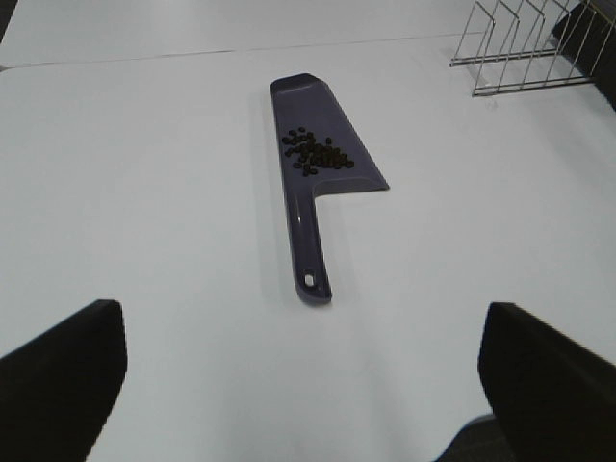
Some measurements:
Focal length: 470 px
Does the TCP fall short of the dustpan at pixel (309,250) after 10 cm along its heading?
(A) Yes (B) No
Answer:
(A)
